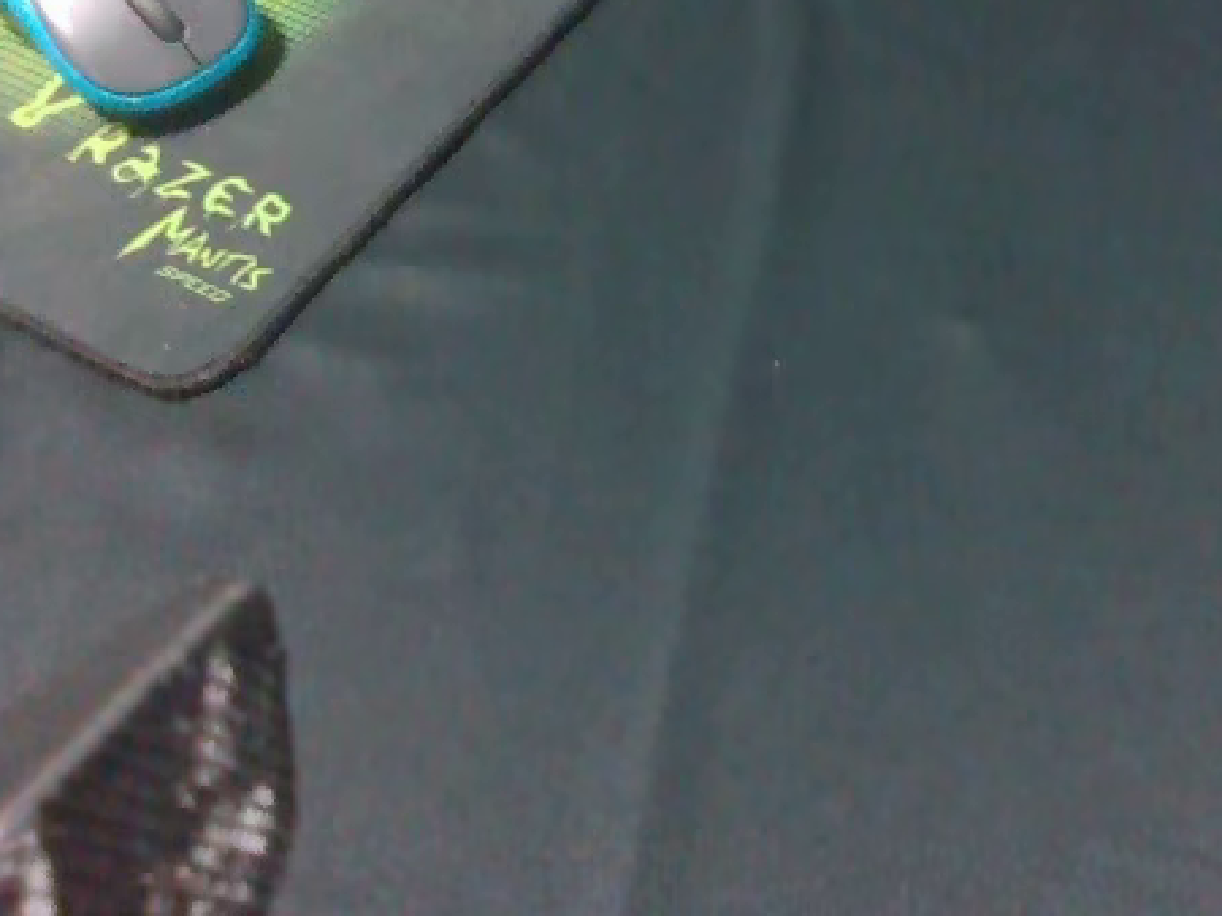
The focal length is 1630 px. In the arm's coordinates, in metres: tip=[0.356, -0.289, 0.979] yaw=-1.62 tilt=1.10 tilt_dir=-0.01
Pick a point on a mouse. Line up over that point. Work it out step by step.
Mouse: pixel (144, 23)
Where the gripper would land: below the picture
Offset right in the picture ~ -0.227 m
Offset up in the picture ~ 0.318 m
Picture right, in the arm's axes = (cos(yaw), sin(yaw)) = (cos(-1.62), sin(-1.62)) = (-0.049, -0.999)
Picture up, in the arm's axes = (-sin(yaw), cos(yaw)) = (0.999, -0.049)
Move = offset right * picture right + offset up * picture up = -0.227 * (-0.049, -0.999) + 0.318 * (0.999, -0.049) = (0.329, 0.211) m
New position = tip + move = (0.356, -0.289) + (0.329, 0.211) = (0.685, -0.078) m
Distance to move = sqrt(0.329**2 + 0.211**2) = 0.391 m
Lined up before moving (within 0.02 m)? 0.391 >= 0.02, so no
